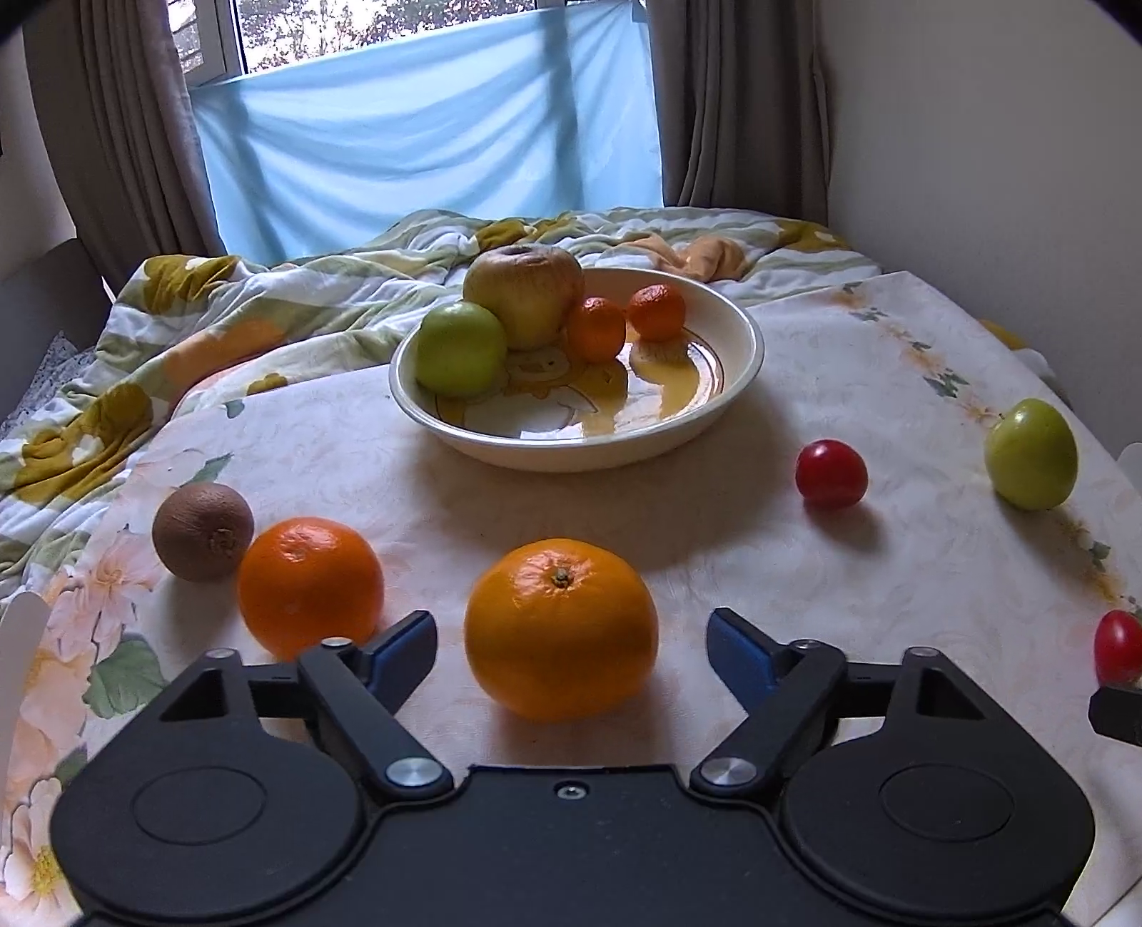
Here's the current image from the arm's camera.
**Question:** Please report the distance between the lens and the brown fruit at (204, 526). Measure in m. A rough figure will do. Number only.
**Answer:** 0.20

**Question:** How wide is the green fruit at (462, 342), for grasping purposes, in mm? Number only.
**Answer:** 48

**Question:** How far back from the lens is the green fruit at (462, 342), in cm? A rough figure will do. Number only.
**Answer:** 26

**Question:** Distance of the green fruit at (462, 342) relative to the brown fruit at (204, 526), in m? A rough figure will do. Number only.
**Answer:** 0.15

